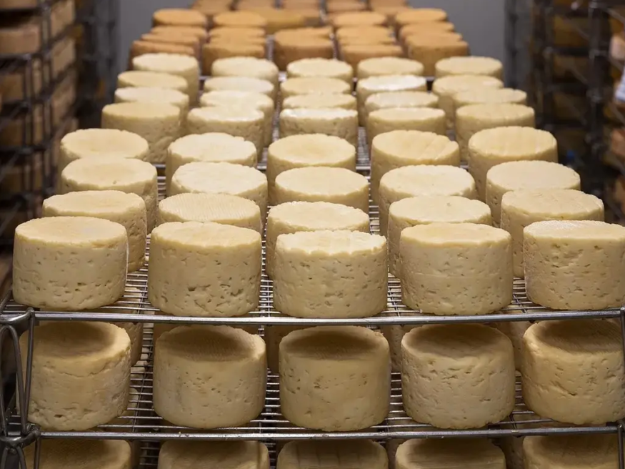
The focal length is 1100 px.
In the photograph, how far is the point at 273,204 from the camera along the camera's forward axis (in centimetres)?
285

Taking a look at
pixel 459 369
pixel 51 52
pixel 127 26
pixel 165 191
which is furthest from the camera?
pixel 127 26

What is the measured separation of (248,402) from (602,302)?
691 mm

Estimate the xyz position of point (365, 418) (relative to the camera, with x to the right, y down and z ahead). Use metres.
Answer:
(0.10, 0.35, 2.10)

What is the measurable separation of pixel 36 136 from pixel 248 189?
7.77ft

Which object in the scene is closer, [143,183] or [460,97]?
[143,183]

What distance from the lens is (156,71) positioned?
149 inches

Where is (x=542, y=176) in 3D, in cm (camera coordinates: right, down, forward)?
(54, -14, 261)

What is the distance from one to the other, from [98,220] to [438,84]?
1755 millimetres

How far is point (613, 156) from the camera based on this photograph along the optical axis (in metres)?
4.54

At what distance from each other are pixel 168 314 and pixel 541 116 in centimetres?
394

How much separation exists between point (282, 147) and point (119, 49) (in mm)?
3956

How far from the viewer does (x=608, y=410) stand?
211cm

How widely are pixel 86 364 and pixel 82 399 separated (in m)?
0.07

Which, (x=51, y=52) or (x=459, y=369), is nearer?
(x=459, y=369)

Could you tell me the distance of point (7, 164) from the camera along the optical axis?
4.37 m

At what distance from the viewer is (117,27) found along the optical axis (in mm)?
6625

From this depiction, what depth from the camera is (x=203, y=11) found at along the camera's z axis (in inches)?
207

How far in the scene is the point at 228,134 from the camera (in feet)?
10.3

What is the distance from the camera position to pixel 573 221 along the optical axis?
85.3 inches

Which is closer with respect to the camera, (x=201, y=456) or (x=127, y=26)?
(x=201, y=456)

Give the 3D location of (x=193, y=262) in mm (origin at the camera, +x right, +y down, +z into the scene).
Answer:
(-216, 51, 2005)

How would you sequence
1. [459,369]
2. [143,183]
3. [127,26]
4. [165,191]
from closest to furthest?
[459,369], [143,183], [165,191], [127,26]
